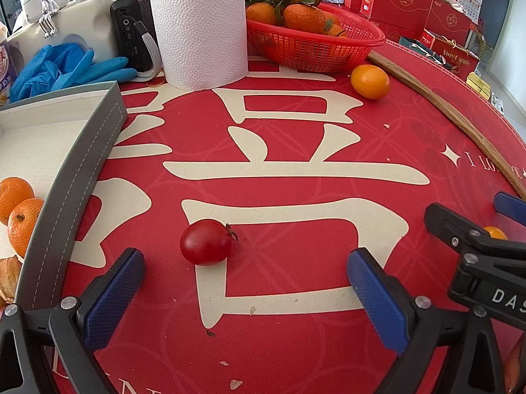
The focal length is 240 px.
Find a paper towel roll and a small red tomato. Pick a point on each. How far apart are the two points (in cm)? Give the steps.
Paper towel roll: pixel (197, 11), depth ≈ 14.2 cm
Small red tomato: pixel (206, 239), depth ≈ 10.1 cm
Gap across the image ≈ 15.1 cm
Depth gap = 14.2 − 10.1 = 4.1 cm
Straight-line distance = √(gap across the image² + depth gap²) = √(15.1² + 4.1²) = 15.6 cm
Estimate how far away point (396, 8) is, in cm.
88.0
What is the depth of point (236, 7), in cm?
15.5
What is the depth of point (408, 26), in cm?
94.2
